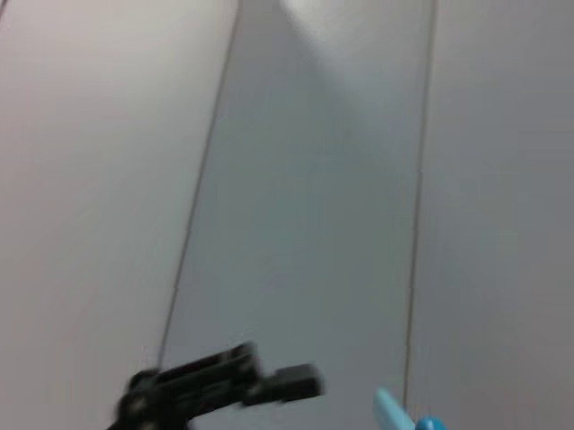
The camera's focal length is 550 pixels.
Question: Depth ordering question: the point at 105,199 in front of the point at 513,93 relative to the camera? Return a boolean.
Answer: False

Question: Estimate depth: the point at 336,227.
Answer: About 0.689 metres.

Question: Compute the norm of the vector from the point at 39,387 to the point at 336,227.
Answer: About 0.435 metres.

